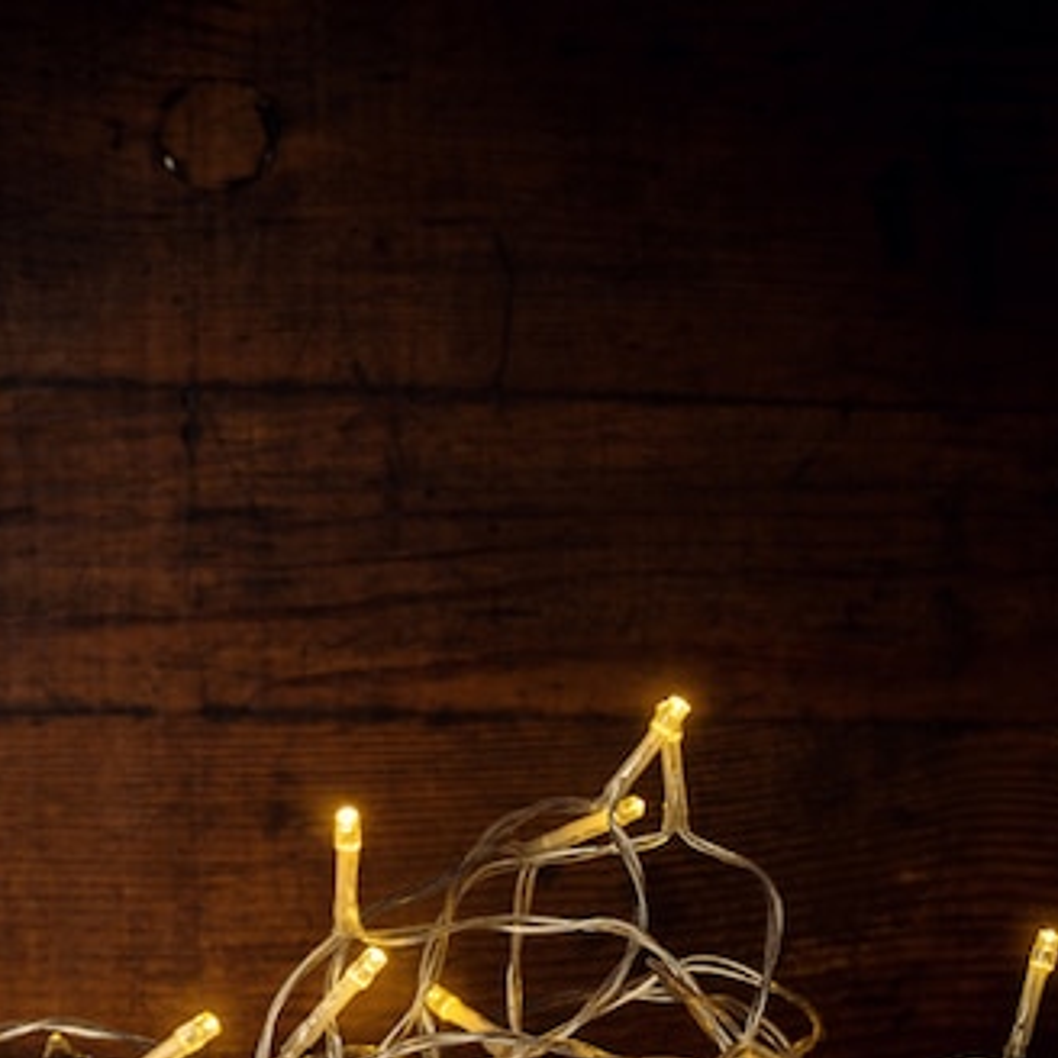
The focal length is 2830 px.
A gripper closing on the knot in the wood at pixel [217, 133] needs an opening of about 2.8 cm.
